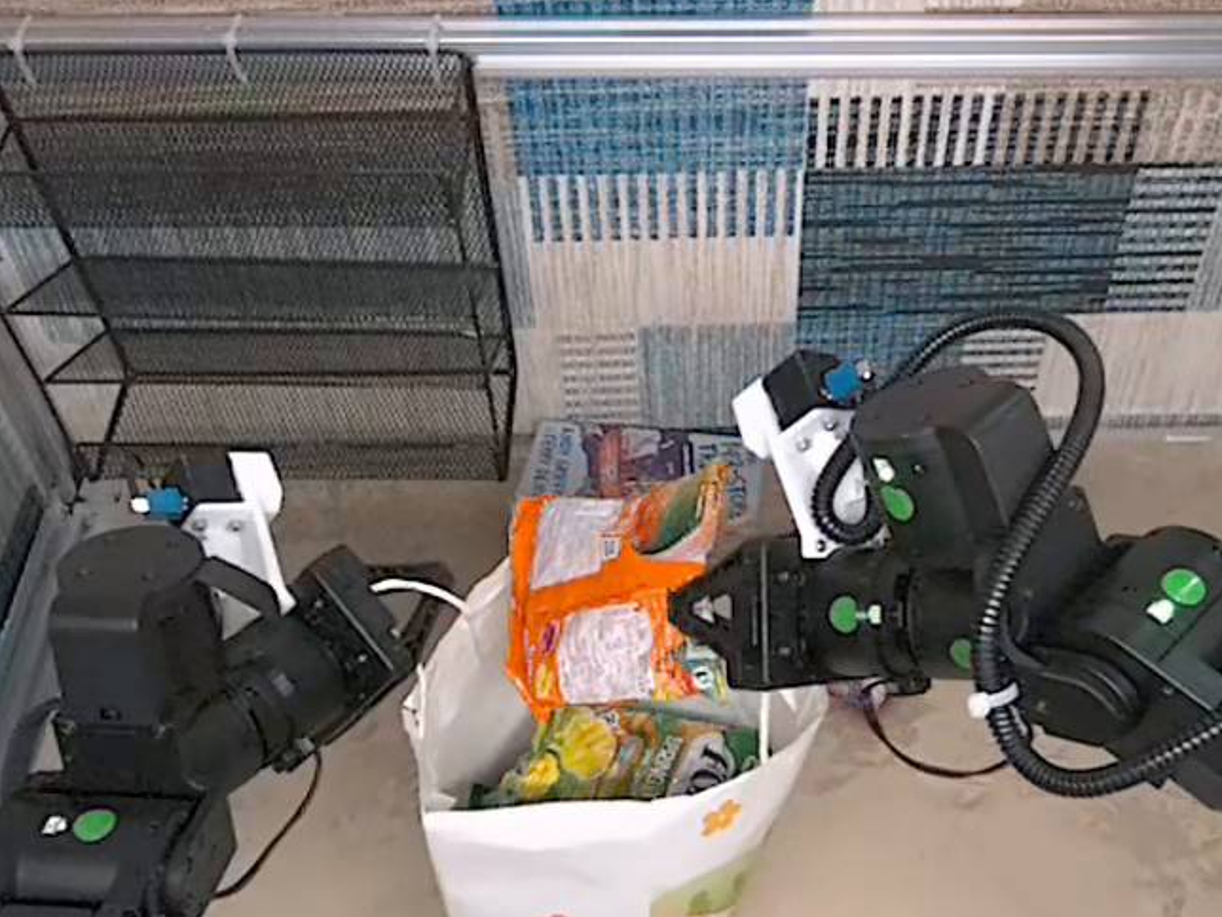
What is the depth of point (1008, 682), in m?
0.520
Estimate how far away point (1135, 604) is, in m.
0.507
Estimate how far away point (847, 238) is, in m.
1.135
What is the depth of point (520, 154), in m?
1.071
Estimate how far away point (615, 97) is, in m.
1.035
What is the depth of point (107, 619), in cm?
54.5
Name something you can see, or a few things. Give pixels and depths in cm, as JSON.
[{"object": "black wire shelf rack", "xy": [152, 205], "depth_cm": 107.2}]
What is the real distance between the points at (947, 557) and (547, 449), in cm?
69.6
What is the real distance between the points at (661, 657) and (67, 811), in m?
0.280
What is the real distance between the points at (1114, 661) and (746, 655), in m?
0.169
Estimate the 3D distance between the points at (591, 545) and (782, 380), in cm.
15.5
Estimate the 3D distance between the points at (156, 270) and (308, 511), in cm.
22.2
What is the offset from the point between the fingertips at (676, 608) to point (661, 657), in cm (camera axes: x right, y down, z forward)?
-0.8, 2.4, 0.1
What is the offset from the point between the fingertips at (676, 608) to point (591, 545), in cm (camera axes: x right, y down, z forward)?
-4.5, -3.2, 3.7
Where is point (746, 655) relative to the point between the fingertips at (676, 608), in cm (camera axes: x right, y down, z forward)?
3.2, 1.9, -9.7
